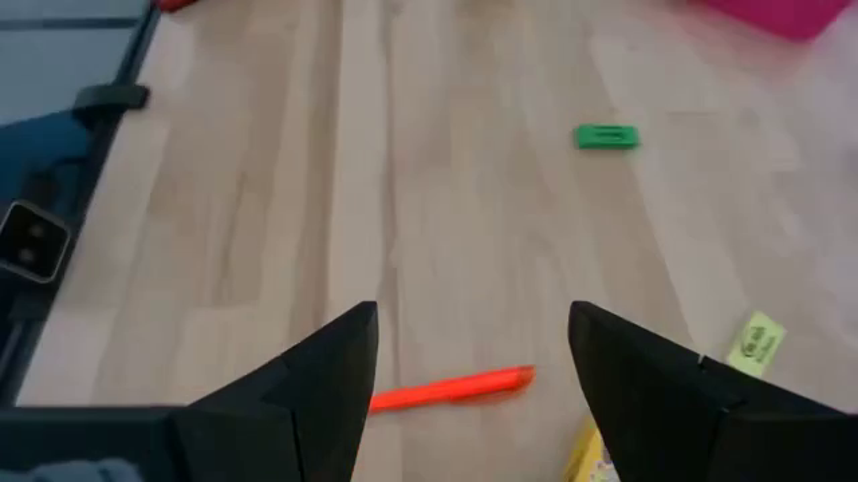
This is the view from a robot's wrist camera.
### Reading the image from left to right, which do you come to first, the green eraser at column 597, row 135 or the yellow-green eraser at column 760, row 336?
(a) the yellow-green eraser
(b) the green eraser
b

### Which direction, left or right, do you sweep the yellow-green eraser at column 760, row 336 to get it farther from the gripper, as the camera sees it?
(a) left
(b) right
b

